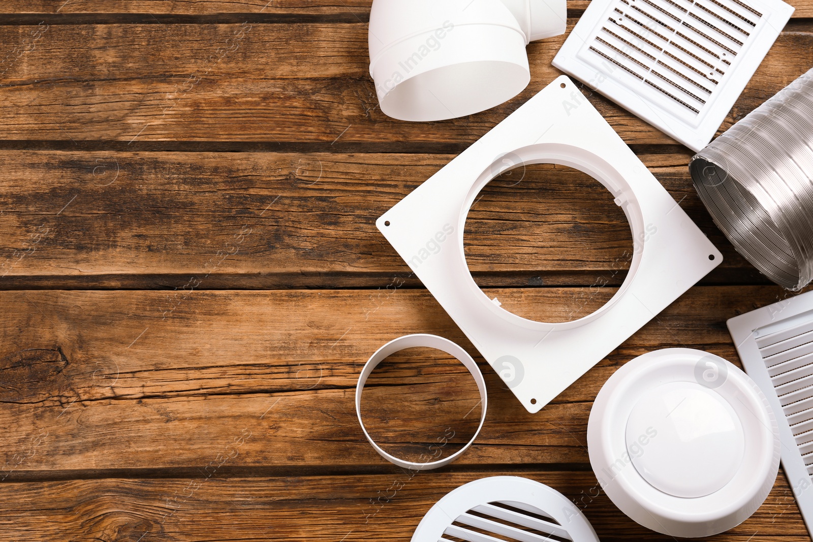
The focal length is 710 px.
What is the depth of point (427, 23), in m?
0.486
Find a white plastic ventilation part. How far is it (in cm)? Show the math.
Position in the image: (514, 334)
Edge pixels: (383, 215), (705, 273)
Size in the image = sqrt((705 - 383)**2 + (273 - 215)**2) = 327 px
Physical size ~ 25.1 cm
Distance from the camera = focal length * physical size / size in the image = 710 * 25.1 / 327 = 54.5 cm
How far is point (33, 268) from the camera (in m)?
0.565
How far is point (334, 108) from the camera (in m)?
0.575
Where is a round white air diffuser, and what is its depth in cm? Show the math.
Position in the image: (683, 442)
Edge pixels: (606, 382), (761, 502)
Size in the image = sqrt((761 - 606)**2 + (502 - 382)**2) = 196 px
Physical size ~ 13.1 cm
Distance from the camera = focal length * physical size / size in the image = 710 * 13.1 / 196 = 47.5 cm
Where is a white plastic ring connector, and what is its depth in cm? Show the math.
Position in the image: (425, 343)
Edge pixels: (418, 470), (425, 333)
Size in the image = sqrt((425 - 418)**2 + (470 - 333)**2) = 137 px
Physical size ~ 10.0 cm
Distance from the camera = focal length * physical size / size in the image = 710 * 10.0 / 137 = 51.8 cm
